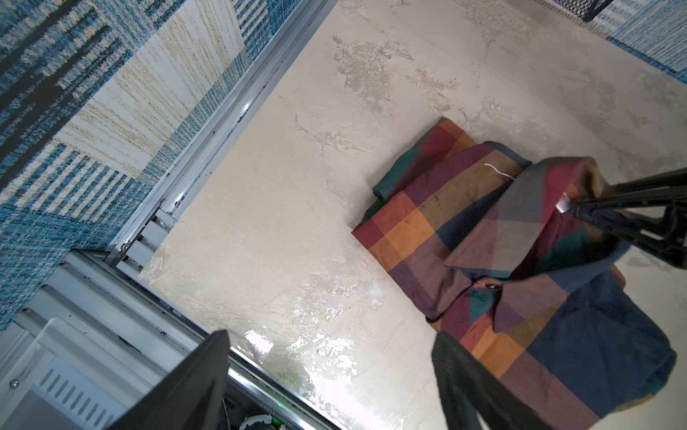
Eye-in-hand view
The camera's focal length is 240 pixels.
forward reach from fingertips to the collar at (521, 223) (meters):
0.170
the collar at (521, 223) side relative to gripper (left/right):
right
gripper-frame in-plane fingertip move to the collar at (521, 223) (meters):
right 0.218, then down 0.047
